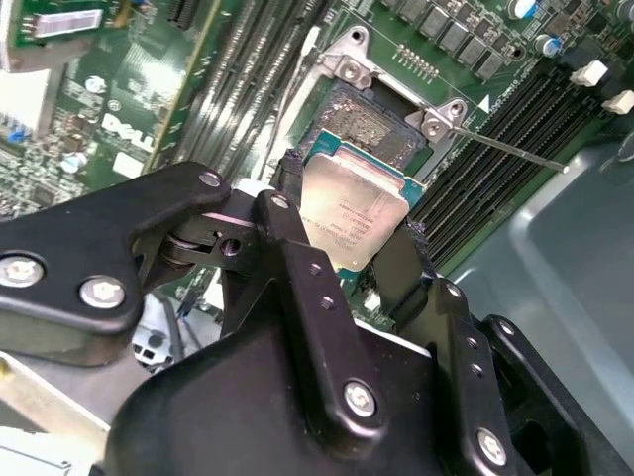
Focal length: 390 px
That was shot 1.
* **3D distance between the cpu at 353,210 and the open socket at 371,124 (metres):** 0.06
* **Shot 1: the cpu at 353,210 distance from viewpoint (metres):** 0.15
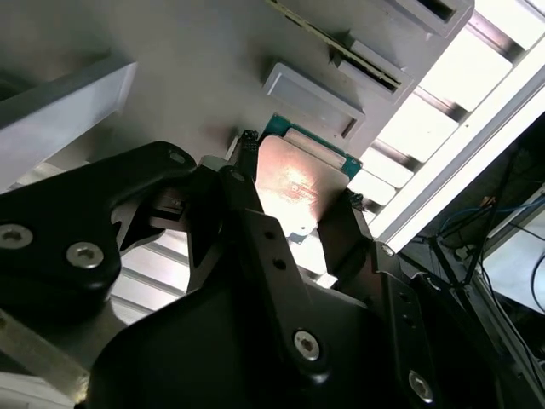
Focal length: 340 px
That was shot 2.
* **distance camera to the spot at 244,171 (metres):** 0.12
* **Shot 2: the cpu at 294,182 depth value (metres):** 0.14
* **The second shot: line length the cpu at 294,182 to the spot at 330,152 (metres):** 0.02
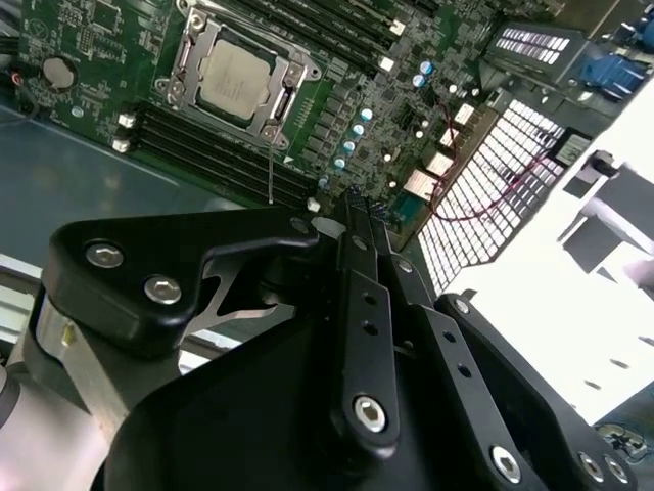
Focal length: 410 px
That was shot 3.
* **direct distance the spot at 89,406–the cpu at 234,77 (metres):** 0.25
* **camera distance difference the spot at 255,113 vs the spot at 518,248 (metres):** 0.11
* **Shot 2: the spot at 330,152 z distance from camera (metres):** 0.14
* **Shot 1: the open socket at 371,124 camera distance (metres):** 0.18
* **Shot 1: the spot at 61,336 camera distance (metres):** 0.06
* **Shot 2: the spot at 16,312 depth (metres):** 0.06
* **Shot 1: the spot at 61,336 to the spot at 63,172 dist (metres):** 0.19
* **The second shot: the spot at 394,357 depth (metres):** 0.07
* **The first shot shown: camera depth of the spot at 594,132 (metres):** 0.18
